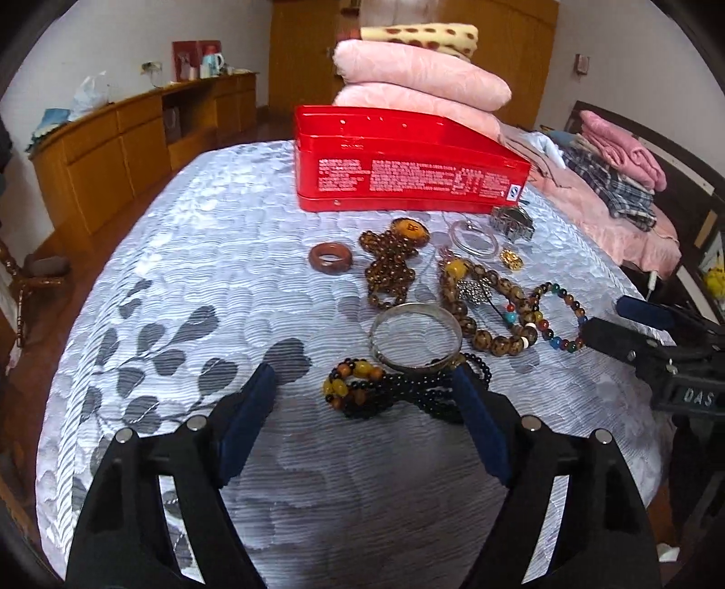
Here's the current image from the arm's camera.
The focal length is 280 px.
In terms of depth, which comes first from the camera: the spot at (330, 164) or the spot at (579, 248)?

The spot at (330, 164).

Tell me the distance between the camera and the spot at (412, 518). Write numbers in words.

Nine centimetres.

More than 20 centimetres between the camera and the spot at (598, 264)? True or false?

True.

The spot at (372, 238) — depth? Write numbers in words.

Twenty centimetres.

